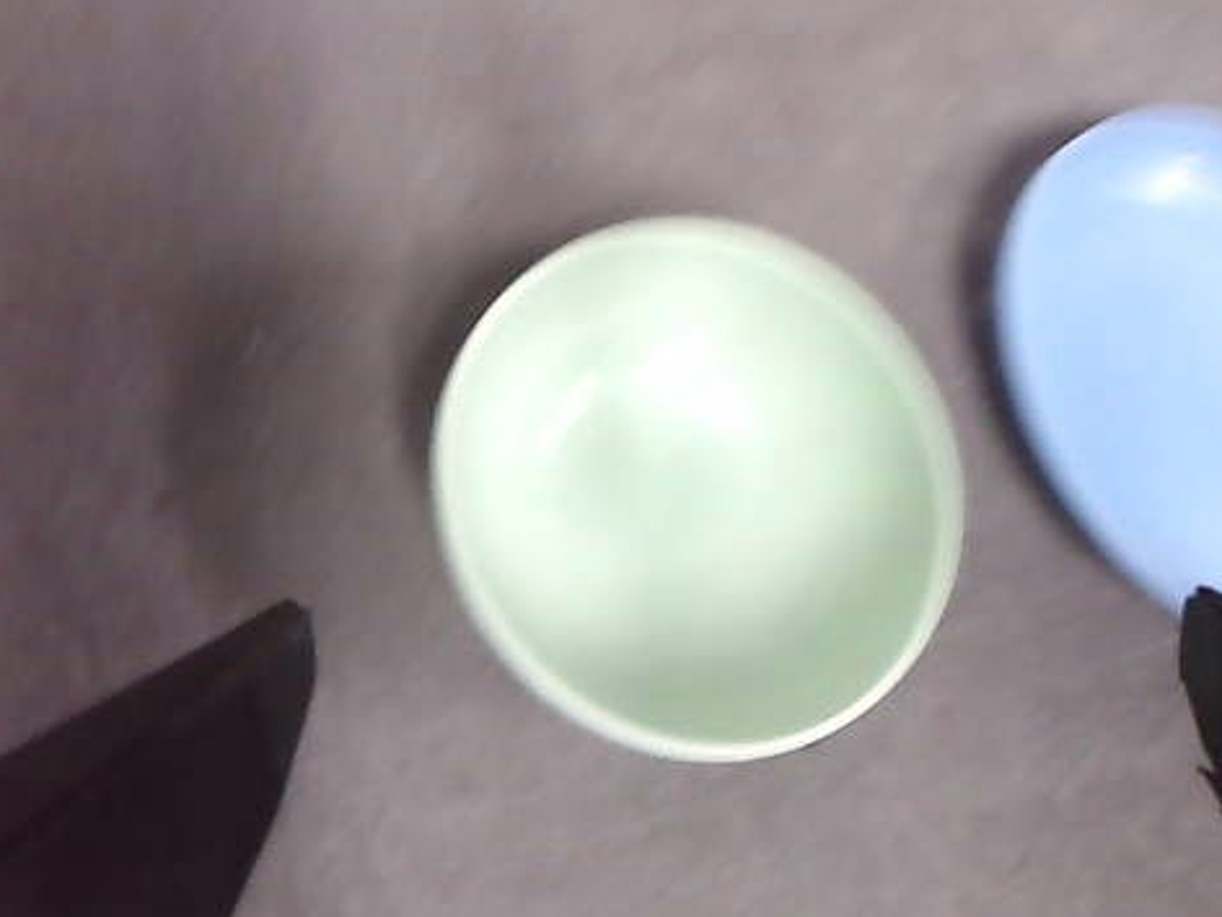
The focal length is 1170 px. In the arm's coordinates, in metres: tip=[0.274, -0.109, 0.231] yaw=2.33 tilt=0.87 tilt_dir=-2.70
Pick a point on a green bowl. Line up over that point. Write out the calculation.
Green bowl: pixel (700, 475)
Where the gripper would land: (473, 800)
Error right in the image ≈ 0.054 m
Error up in the image ≈ 0.088 m
Image right, in the arm's axes = (cos(yaw), sin(yaw)) = (cos(2.33), sin(2.33)) = (-0.688, 0.725)
Image up, in the arm's axes = (-sin(yaw), cos(yaw)) = (-0.725, -0.688)
Move = error right × image right + error up × image up = 0.054 × (-0.688, 0.725) + 0.088 × (-0.725, -0.688) = (-0.101, -0.021) m
Goal = tip + move = (0.274, -0.109) + (-0.101, -0.021) = (0.173, -0.130) m
Distance to move = √((-0.101)² + (-0.021)²) = 0.103 m
Lined up before the move (within 0.02 m)? 0.103 ≥ 0.02, so no
